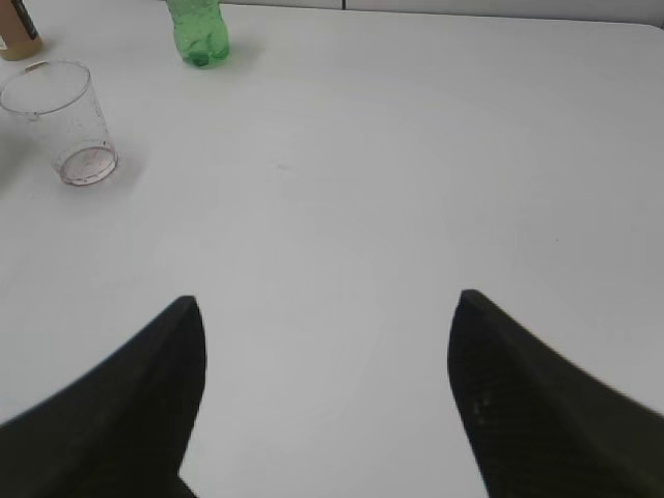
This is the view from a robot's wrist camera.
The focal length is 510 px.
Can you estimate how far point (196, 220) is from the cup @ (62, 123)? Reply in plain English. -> approx 5.1 inches
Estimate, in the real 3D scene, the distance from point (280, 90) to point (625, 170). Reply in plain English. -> approx 13.5 inches
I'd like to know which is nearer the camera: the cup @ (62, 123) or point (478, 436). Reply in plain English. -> That would be point (478, 436).
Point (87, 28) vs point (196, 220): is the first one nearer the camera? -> no
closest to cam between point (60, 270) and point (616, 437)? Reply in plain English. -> Pretty sure it's point (616, 437).
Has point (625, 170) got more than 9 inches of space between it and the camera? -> yes
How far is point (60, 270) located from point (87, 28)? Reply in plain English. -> My estimate is 15.0 inches.
